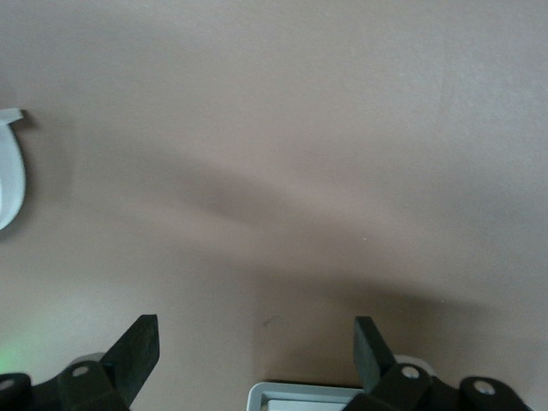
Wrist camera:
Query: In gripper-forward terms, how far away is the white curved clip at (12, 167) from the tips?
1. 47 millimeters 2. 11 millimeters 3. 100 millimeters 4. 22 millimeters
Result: 3
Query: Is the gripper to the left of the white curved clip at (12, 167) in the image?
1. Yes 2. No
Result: 2
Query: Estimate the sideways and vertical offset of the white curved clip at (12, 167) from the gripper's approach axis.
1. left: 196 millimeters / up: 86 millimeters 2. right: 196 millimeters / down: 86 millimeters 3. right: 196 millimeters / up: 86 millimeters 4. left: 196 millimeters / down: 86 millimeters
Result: 1
